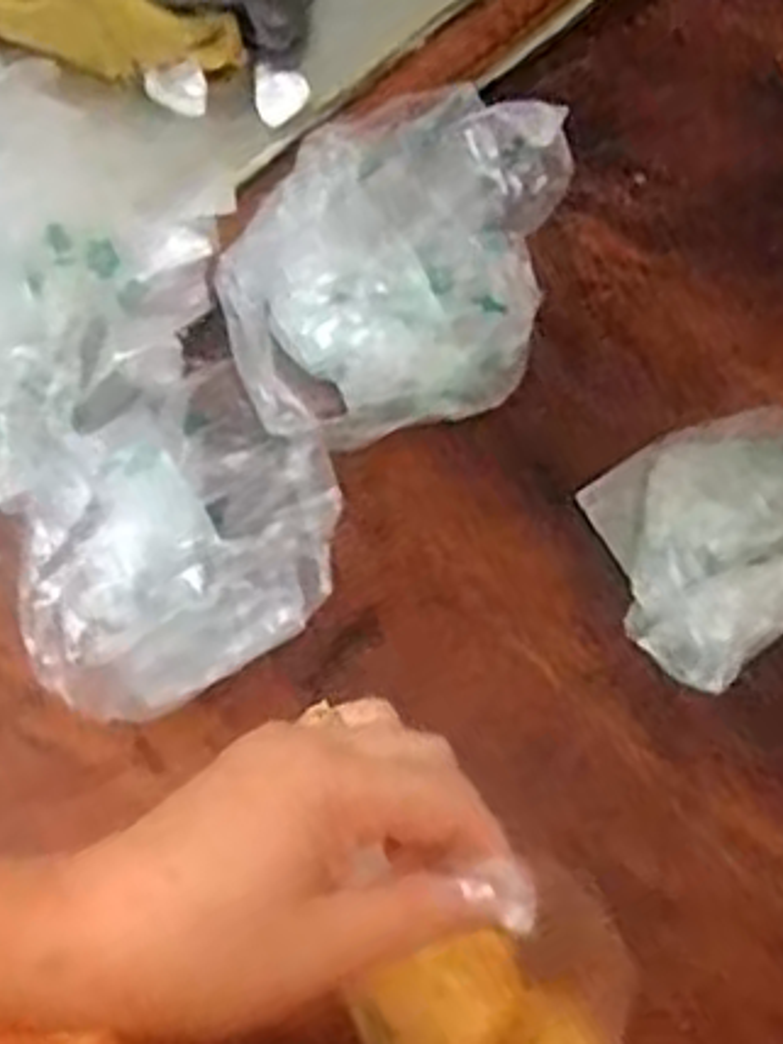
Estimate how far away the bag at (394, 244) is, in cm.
71.2
